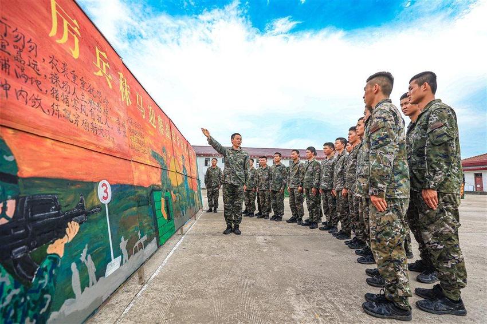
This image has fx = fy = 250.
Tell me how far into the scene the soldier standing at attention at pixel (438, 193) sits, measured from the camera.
205.4 cm

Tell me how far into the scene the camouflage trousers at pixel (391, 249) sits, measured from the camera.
183.9 cm

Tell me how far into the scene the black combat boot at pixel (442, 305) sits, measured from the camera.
187.6 cm

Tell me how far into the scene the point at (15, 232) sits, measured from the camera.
116.9 cm

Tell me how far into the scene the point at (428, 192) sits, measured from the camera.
205.8 cm

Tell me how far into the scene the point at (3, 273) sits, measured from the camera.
110.8 cm

